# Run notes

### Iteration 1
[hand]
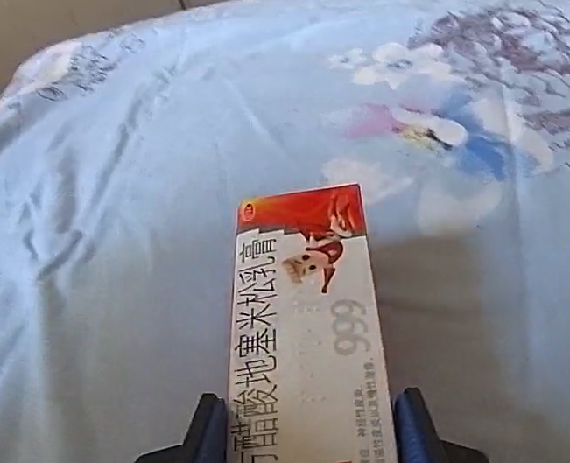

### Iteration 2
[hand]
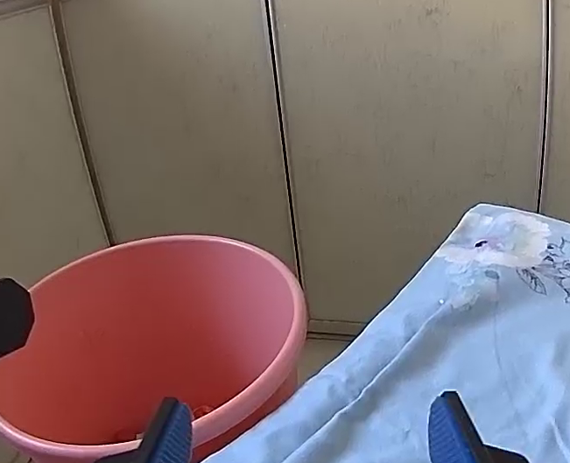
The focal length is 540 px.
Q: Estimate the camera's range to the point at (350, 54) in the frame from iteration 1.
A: 292 millimeters
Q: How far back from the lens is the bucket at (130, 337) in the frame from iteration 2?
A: 437 millimeters
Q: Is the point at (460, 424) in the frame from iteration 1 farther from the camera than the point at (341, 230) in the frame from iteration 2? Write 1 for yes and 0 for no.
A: 0
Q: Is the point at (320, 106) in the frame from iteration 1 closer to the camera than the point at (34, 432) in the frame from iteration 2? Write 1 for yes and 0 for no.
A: 1
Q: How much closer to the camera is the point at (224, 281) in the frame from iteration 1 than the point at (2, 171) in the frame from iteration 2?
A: 535 millimeters
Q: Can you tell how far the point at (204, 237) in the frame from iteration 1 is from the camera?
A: 220 millimeters
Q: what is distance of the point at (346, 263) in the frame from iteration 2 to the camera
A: 906 millimeters
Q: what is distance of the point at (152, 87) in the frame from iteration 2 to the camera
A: 844 millimeters
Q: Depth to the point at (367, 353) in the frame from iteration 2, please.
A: 287 millimeters
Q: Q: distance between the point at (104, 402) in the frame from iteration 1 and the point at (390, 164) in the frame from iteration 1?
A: 147 millimeters
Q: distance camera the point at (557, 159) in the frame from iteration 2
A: 715 millimeters
